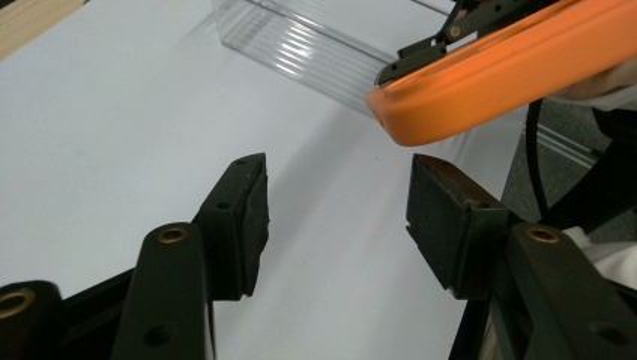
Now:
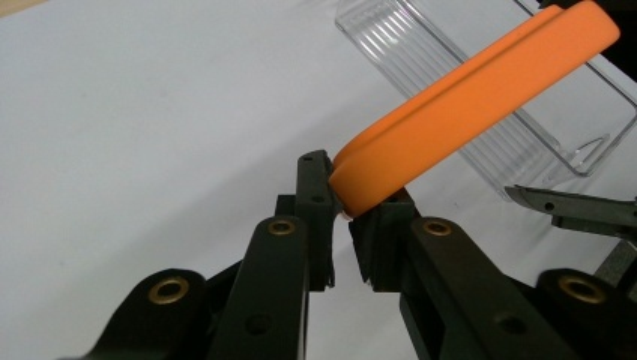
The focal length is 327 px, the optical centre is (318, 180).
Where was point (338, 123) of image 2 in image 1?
[252, 125]
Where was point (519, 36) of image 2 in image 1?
moved
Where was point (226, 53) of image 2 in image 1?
[129, 98]
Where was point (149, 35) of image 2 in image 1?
[48, 105]
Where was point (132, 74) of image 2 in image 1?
[42, 145]
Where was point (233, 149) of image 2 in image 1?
[162, 179]
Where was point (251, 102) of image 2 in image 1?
[167, 133]
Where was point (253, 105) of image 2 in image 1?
[169, 135]
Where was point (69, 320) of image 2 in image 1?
out of view
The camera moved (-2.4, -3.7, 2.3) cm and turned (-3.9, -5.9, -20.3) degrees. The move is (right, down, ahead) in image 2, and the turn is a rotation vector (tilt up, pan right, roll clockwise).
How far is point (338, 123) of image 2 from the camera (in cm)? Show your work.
In image 1: (252, 125)
Lens distortion: small
Without the rotation = (252, 125) rotated by (3.9, 5.9, 20.3) degrees = (312, 89)
Shift in y = 89 - 123 = -34 px
Pixels from centre = 89 - 180 = -91 px
Depth = (focal length * move down - pixels from centre * move ahead) / shift = (327 * (-3.7) - (-91) * 2.3) / (-34) = (-1209.9 - (-209.3)) / (-34) = -1000.6 / (-34) = 29.4 cm
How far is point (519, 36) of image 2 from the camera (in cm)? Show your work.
In image 1: it moved, so can't triangulate
Estimated depth ~ 8.7 cm
